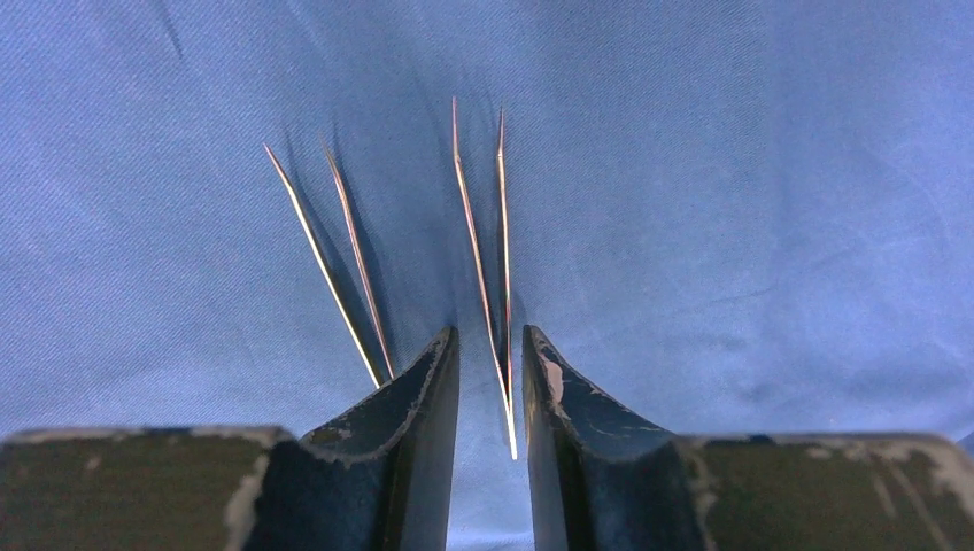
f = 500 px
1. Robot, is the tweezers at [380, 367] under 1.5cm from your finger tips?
no
